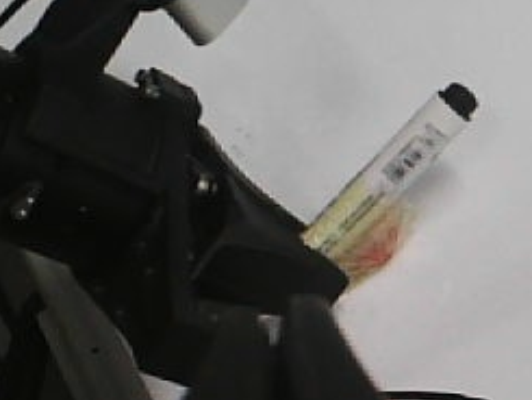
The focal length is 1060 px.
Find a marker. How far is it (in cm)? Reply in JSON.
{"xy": [368, 196], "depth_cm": 39.7}
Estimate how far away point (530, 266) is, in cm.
38.1
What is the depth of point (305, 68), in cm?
45.9
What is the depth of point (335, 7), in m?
0.468
